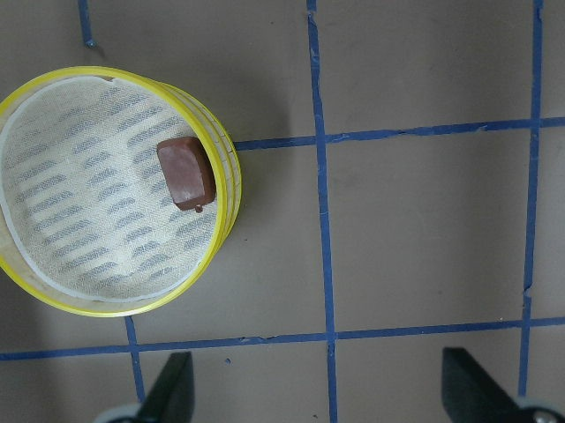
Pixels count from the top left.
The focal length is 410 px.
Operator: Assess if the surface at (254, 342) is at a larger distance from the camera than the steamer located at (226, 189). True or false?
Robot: True.
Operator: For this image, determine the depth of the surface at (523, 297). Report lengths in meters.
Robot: Approximately 0.489m.
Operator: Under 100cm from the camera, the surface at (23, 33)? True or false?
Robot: True.
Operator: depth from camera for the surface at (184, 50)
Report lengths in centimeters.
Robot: Approximately 44.2cm.
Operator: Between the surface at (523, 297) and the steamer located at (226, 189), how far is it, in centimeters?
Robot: Approximately 38.0cm.
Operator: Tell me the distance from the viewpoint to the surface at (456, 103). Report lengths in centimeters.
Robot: Approximately 44.1cm.
